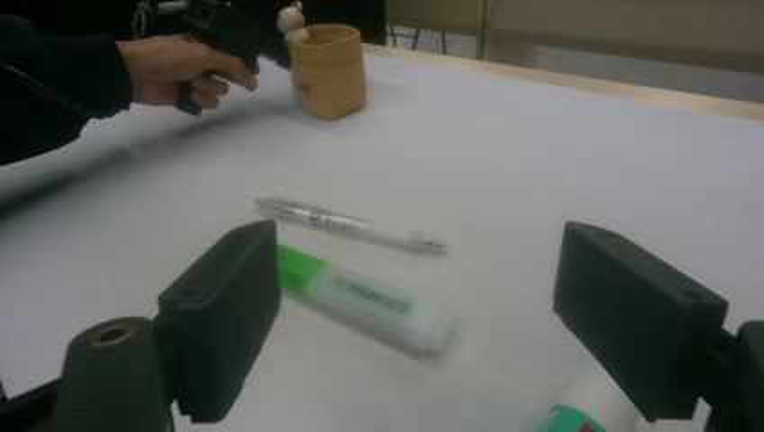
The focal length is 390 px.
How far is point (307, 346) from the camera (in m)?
0.202
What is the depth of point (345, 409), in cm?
17.5
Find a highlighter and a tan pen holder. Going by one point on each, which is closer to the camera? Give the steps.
Highlighter: at (359, 297), depth ≈ 20.7 cm
Tan pen holder: at (327, 58), depth ≈ 37.1 cm
Comparison: 20.7 < 37.1
Closer to the camera: highlighter
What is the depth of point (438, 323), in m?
0.193
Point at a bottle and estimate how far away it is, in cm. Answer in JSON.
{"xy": [593, 409], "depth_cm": 14.1}
